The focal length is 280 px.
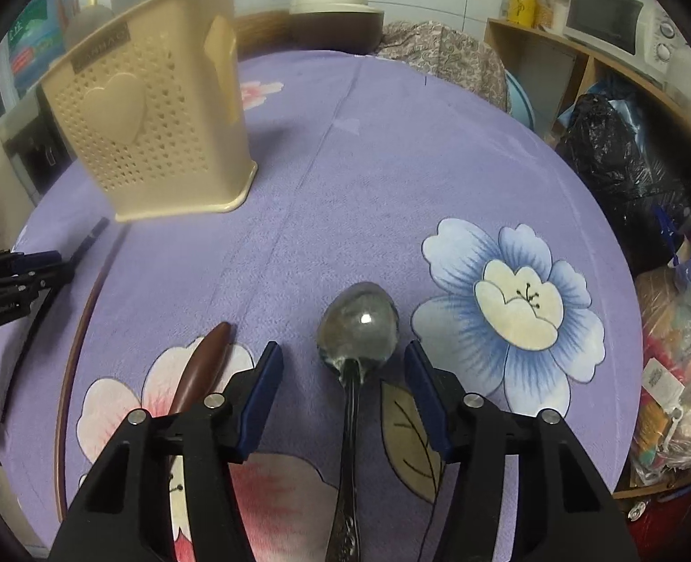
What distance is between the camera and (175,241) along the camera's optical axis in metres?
0.166

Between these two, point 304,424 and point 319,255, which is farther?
point 319,255

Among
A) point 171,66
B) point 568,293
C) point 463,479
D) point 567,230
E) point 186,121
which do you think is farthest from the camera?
point 567,230

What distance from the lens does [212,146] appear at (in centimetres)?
14.0

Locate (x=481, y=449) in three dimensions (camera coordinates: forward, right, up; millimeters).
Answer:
(56, 35, -43)

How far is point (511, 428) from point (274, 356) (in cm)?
9.2

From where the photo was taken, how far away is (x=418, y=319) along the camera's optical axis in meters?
0.138

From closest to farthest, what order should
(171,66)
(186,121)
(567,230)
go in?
1. (171,66)
2. (186,121)
3. (567,230)

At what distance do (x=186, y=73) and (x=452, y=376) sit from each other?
7.25 inches

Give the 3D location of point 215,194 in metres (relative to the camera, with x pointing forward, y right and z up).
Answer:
(0.171, -0.090, 0.060)

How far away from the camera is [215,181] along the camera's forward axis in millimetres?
162

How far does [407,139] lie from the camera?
23.4cm

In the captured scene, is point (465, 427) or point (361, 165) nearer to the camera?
point (465, 427)

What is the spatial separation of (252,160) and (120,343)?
17.4cm

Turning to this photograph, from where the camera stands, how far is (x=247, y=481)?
9.3 centimetres

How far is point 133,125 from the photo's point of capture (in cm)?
11.1

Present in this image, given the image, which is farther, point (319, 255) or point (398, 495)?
point (319, 255)

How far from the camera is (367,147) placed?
0.224m

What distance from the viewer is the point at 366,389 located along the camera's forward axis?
119mm

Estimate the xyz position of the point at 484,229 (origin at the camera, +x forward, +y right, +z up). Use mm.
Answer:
(172, 96, 35)

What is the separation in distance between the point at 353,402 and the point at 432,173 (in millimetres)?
181

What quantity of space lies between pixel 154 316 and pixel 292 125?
22.3 cm

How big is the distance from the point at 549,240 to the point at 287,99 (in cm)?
33.2
